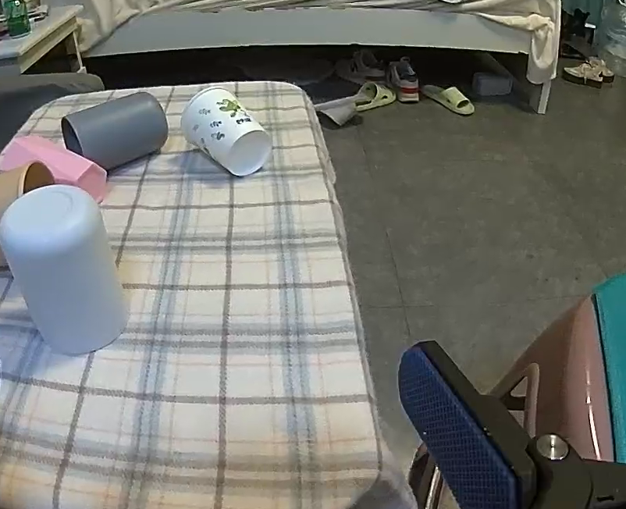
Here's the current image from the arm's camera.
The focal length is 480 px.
[request] Determine whether the spot at pixel column 188, row 478 is positioned at a distance of less than 0.6 m from the camera.
[reply] Yep.
[request] farther from camera: the spot at pixel column 421, row 178 than the spot at pixel column 396, row 282?
[reply] Yep.
[request] The spot at pixel column 458, row 176 closer than 0.77 m to the lens?
[reply] Nope.
[request] Tell me the distance between the camera and the spot at pixel column 318, row 105.
[reply] 1.65 m.
[request] Find the real distance, not the image one, between the spot at pixel column 188, row 478 and the spot at pixel column 396, row 282.
[reply] 0.91 m.
[request] Quick one: depth of the spot at pixel column 468, row 172?
[reply] 1.47 m.
